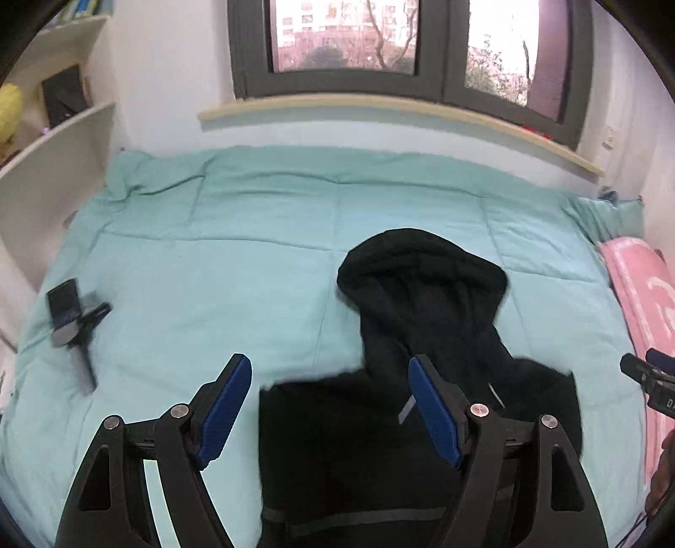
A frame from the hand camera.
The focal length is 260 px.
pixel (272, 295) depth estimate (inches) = 16
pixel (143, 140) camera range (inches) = 25
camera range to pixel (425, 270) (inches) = 15
